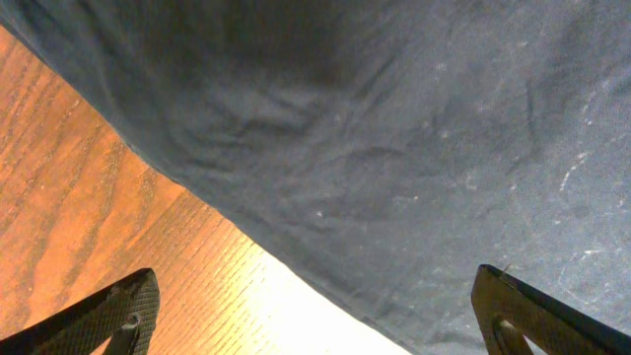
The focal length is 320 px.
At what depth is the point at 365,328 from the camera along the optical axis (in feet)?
0.694

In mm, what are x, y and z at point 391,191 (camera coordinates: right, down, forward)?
(47, 9, 188)

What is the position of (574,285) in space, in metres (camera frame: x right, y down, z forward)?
(0.169, 0.070, 0.204)

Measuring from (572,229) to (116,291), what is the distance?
238 mm

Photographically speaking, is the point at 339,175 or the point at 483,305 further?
the point at 339,175

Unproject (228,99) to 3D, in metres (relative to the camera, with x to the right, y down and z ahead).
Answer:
(-0.046, -0.042, 0.174)

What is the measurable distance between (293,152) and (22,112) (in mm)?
152

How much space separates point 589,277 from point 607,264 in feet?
0.044

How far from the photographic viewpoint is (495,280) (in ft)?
0.270

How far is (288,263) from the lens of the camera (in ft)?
0.654

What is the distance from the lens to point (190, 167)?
0.602 ft

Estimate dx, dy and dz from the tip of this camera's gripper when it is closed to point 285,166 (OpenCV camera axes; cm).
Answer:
(-1.5, -4.1, 8.9)

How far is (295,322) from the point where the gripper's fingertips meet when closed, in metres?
0.131

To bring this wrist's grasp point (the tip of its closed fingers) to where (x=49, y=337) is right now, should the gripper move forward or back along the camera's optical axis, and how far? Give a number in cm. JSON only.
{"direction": "back", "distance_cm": 3.3}

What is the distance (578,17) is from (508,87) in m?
0.046

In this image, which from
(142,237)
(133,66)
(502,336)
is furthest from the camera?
(142,237)

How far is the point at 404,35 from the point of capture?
0.549ft

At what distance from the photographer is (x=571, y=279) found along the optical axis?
0.667 ft

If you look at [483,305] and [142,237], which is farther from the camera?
[142,237]

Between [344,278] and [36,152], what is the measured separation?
19.5 cm

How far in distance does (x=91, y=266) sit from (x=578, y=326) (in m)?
0.236

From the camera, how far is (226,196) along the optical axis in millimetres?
188

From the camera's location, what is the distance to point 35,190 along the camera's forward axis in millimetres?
186

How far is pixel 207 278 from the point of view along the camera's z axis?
201 millimetres

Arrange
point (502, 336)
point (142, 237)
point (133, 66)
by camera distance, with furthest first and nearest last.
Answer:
point (142, 237)
point (133, 66)
point (502, 336)

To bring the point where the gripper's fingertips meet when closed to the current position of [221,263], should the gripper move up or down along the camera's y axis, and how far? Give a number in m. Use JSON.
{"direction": "down", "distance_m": 0.020}

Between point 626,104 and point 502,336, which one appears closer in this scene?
point 502,336
